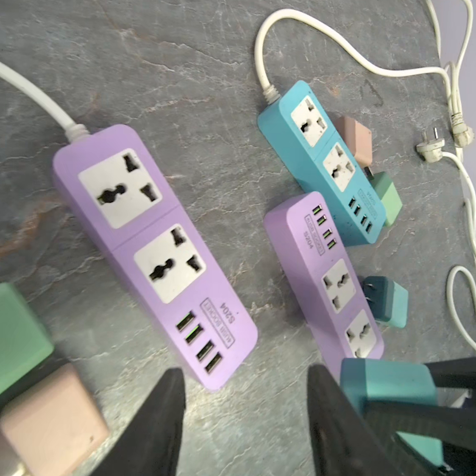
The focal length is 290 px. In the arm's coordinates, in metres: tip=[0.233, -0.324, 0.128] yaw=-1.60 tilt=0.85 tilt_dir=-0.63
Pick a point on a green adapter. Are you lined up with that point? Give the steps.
Green adapter: at (388, 199)
Spot straight below the gripper: (143, 336)
Offset right in the picture ≈ 0.247 m
Offset up in the picture ≈ 0.116 m
Picture right, in the arm's axes = (cos(yaw), sin(yaw)) = (cos(-1.60), sin(-1.60)) = (-0.029, -1.000)
Picture up, in the arm's axes = (-sin(yaw), cos(yaw)) = (1.000, -0.029)
Move = offset right × picture right + offset up × picture up = 0.247 × (-0.029, -1.000) + 0.116 × (1.000, -0.029) = (0.109, -0.250) m
Goal = tip + move = (0.233, -0.324) + (0.109, -0.250) = (0.342, -0.574) m
Length of the move = √(0.109² + (-0.250)²) = 0.273 m
Lined up (within 0.02 m)? 0.273 ≥ 0.02, so no
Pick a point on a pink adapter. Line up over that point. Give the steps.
Pink adapter: at (352, 141)
Spot straight below the gripper: (143, 336)
Offset right in the picture ≈ 0.187 m
Offset up in the picture ≈ 0.163 m
Picture right, in the arm's axes = (cos(yaw), sin(yaw)) = (cos(-1.60), sin(-1.60)) = (-0.029, -1.000)
Picture up, in the arm's axes = (-sin(yaw), cos(yaw)) = (1.000, -0.029)
Move = offset right × picture right + offset up × picture up = 0.187 × (-0.029, -1.000) + 0.163 × (1.000, -0.029) = (0.158, -0.192) m
Goal = tip + move = (0.233, -0.324) + (0.158, -0.192) = (0.391, -0.516) m
Length of the move = √(0.158² + (-0.192)²) = 0.249 m
Lined up before the move (within 0.02 m)? 0.249 ≥ 0.02, so no
